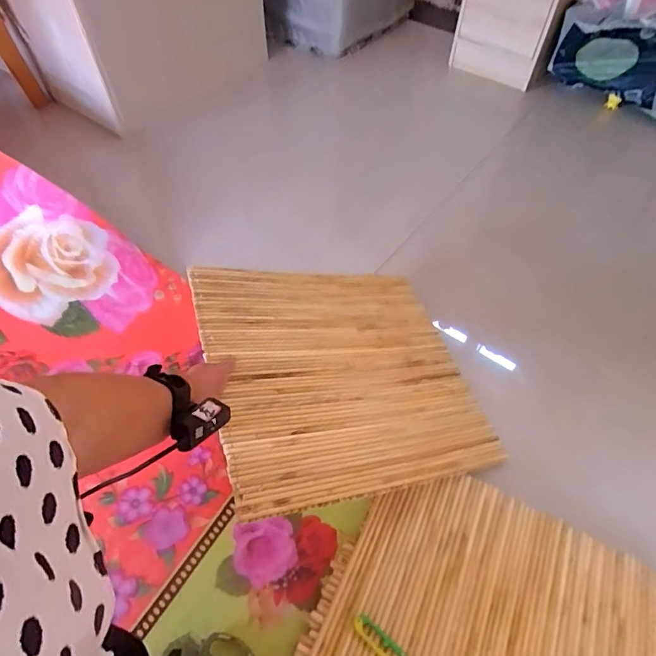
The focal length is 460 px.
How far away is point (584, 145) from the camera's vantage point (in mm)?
1600

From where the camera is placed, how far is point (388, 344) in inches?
32.75

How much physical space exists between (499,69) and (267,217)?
3.332ft

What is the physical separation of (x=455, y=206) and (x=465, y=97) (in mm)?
411

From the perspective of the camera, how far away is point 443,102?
1.724 meters

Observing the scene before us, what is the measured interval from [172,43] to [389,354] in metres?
1.247

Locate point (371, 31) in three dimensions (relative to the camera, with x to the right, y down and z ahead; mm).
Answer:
(161, -1100, 1694)

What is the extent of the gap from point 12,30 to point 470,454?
1637 millimetres

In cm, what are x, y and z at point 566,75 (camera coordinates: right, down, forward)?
(74.5, -78.8, 142.4)

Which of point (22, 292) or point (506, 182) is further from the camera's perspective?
point (506, 182)

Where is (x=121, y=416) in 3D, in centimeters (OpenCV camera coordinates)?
(-17.6, 7.5, 38.8)

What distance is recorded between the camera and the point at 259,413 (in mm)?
650

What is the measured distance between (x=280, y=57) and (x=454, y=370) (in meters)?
1.446

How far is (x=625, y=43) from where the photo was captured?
1.235 meters

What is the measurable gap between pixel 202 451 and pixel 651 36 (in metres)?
1.545

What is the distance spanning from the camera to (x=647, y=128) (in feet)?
4.785

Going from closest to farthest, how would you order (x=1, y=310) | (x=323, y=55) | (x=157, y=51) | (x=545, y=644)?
(x=545, y=644), (x=1, y=310), (x=157, y=51), (x=323, y=55)

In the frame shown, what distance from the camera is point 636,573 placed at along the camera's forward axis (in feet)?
2.082

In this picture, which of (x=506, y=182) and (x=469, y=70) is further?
(x=506, y=182)

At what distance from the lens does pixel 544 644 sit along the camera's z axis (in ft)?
1.954

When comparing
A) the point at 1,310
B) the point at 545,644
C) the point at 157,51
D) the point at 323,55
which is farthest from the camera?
the point at 323,55

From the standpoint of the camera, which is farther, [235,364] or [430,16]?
[430,16]

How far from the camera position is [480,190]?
5.917 ft
